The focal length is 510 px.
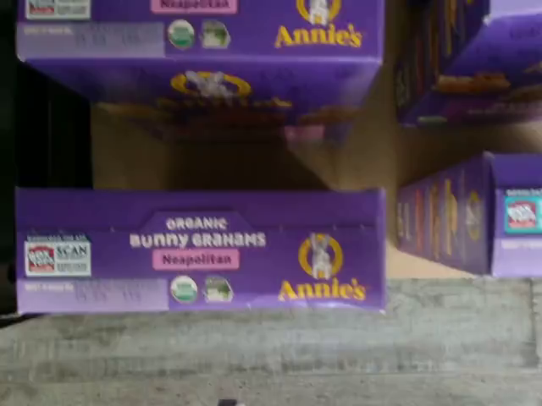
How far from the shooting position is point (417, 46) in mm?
306

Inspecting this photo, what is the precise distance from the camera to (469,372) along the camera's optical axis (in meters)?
0.439

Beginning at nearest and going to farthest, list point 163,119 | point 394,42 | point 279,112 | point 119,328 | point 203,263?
point 203,263
point 279,112
point 163,119
point 394,42
point 119,328

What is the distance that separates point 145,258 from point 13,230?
168mm

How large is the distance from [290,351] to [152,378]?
12.7cm

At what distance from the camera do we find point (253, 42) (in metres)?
0.191

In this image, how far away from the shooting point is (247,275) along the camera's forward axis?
18.4 cm

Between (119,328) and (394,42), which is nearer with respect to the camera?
(394,42)

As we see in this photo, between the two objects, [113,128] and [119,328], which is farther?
[119,328]

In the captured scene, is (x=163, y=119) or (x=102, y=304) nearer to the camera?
(x=102, y=304)

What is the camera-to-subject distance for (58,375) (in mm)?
467

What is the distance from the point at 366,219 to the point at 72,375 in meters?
0.386

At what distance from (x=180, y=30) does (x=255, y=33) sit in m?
0.028

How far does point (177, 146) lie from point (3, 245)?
0.144 meters

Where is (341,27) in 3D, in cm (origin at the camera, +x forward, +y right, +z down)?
(19.0, 2.3, -6.8)

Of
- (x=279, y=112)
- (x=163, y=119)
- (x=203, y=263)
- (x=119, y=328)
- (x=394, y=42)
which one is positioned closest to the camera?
(x=203, y=263)

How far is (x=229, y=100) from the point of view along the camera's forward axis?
246mm

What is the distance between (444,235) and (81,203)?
0.162m

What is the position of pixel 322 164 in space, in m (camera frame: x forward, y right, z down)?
(0.387, 0.033, -0.036)

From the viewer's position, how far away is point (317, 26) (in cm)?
19.0

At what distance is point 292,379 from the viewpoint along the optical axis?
450mm

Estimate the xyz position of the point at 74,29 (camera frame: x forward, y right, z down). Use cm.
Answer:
(19.4, -7.7, -6.9)

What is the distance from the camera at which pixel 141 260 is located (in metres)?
0.186
